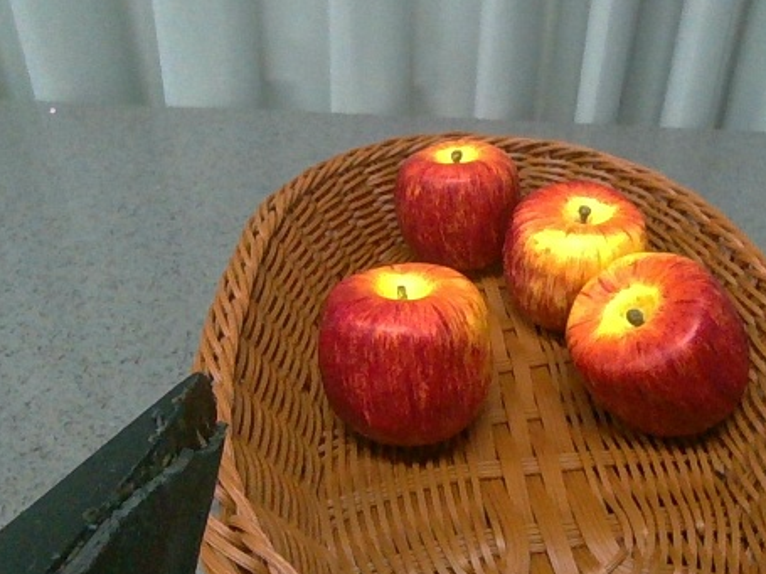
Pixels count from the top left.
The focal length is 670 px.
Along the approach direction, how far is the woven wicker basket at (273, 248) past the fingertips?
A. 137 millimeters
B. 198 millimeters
B
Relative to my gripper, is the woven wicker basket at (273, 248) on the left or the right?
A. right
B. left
B
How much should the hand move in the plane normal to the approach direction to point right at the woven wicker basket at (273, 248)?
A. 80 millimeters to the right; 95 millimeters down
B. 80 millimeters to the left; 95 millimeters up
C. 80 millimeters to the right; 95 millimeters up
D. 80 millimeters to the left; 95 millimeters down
D
